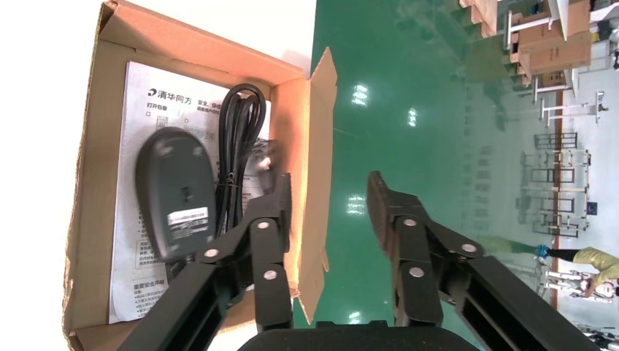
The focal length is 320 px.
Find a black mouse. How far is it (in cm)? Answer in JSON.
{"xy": [175, 189], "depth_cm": 26.4}
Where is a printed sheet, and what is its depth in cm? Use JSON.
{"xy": [145, 96], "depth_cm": 26.6}
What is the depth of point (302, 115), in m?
0.345
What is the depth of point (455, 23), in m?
2.580
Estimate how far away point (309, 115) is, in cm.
34.4
